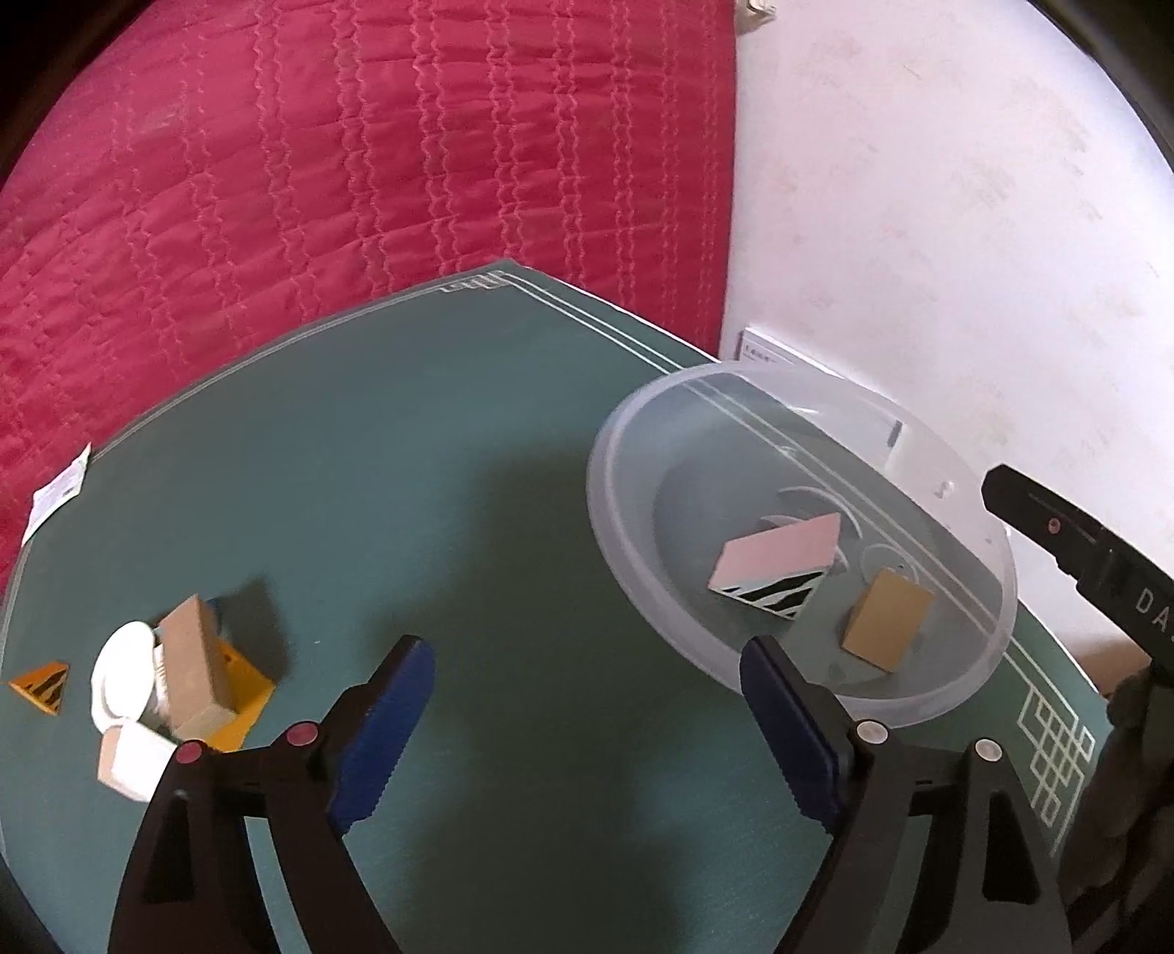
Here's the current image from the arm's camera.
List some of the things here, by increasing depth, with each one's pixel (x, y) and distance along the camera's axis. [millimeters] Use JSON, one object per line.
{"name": "yellow block", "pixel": [252, 690], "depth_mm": 141}
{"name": "tan wooden block", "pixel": [883, 624], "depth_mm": 159}
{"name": "clear plastic bowl", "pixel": [695, 460], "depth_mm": 245}

